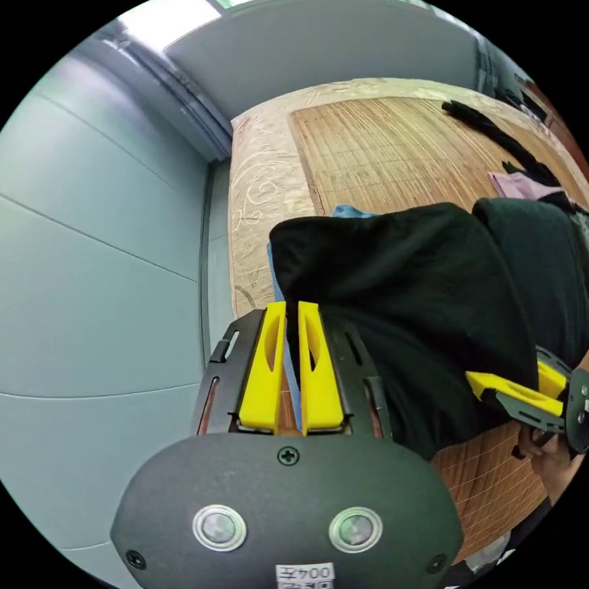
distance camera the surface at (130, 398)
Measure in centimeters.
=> 49 centimeters
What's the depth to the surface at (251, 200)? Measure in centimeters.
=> 38 centimeters
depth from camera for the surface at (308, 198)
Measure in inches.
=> 14 inches
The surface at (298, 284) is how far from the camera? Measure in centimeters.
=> 21 centimeters
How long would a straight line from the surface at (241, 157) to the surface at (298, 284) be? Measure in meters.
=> 0.49 meters
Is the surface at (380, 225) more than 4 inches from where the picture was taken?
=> Yes
